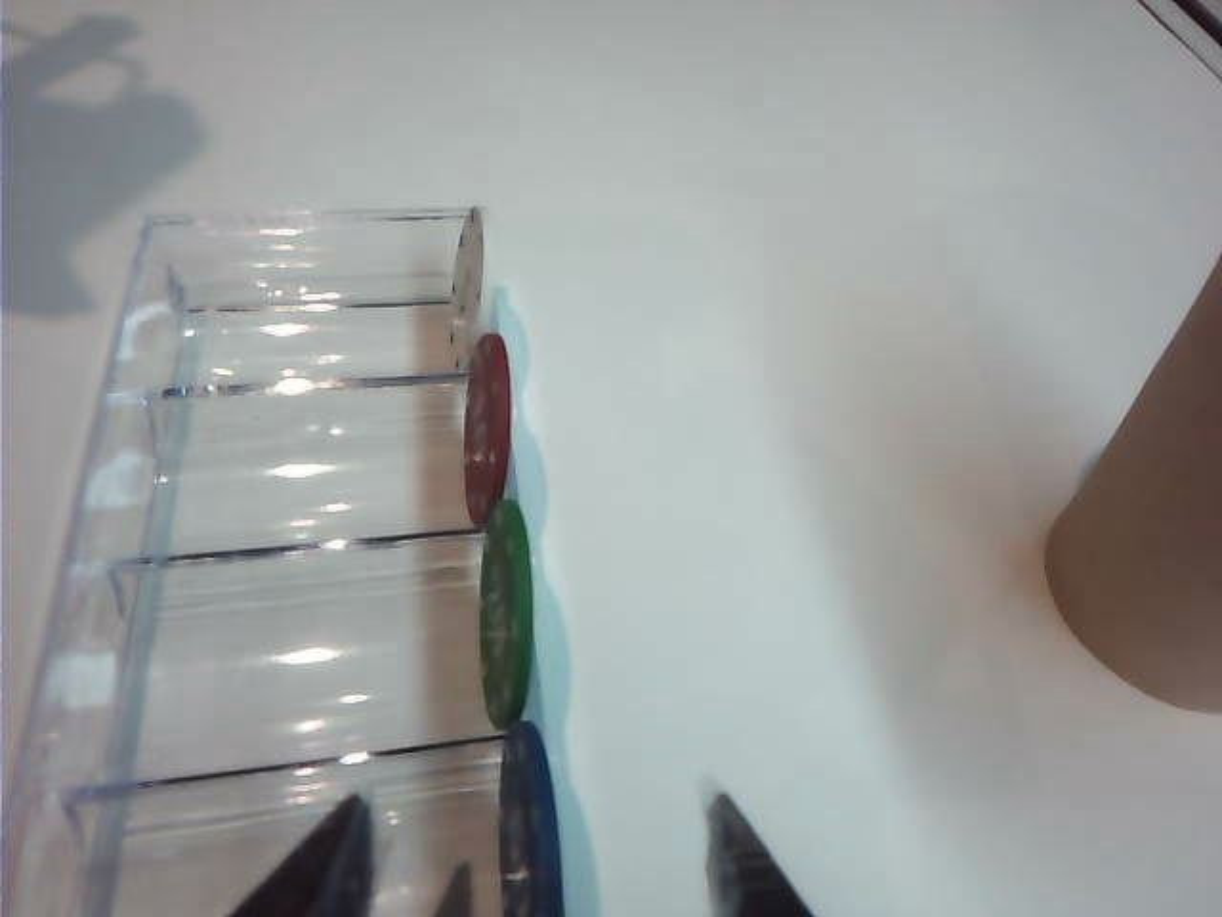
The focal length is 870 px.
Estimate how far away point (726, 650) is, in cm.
17.2
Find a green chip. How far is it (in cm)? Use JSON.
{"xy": [506, 593], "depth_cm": 14.2}
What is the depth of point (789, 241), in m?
0.252
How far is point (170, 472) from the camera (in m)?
0.182
